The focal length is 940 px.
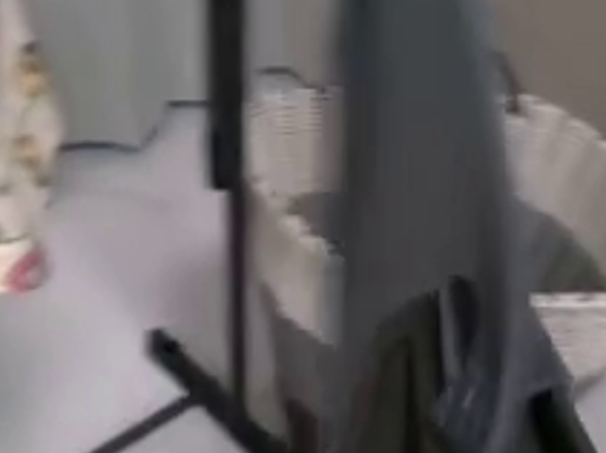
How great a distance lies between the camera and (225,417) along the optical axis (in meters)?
1.284

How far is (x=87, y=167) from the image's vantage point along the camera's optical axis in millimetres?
1691

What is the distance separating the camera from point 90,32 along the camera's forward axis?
1583mm

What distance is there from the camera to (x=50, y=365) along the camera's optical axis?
4.488ft

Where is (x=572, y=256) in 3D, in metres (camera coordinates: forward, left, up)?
(1.148, -0.335, -0.038)

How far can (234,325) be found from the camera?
1.136 meters

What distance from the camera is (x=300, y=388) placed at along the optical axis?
1.101m

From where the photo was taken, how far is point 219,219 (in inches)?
63.87

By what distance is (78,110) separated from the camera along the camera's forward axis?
166.5 centimetres

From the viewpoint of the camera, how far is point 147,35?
166.1 centimetres
